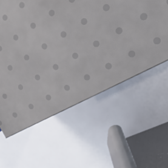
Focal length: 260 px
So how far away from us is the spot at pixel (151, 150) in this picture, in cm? Approx. 92.5 centimeters
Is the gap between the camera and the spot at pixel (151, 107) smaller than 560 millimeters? No
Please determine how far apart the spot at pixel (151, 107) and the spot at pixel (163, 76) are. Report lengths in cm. Approx. 13.7 centimeters
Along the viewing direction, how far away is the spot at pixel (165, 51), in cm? Approx. 39.2 centimeters
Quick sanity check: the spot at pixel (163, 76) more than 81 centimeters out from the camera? Yes
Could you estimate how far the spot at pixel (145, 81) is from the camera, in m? Approx. 1.092 meters
